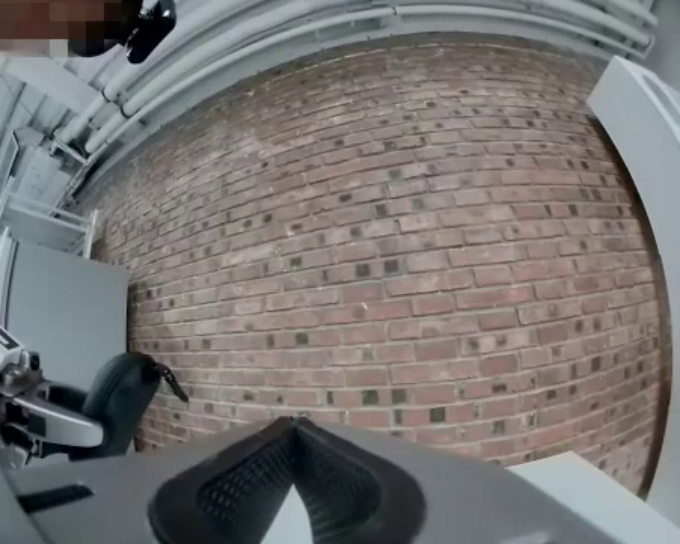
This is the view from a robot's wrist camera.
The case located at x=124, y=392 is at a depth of 145 mm.
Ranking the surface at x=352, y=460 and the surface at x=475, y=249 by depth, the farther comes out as the surface at x=475, y=249.
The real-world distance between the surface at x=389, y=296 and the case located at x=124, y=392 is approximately 602 mm.
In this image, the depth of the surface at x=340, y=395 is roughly 579 mm.
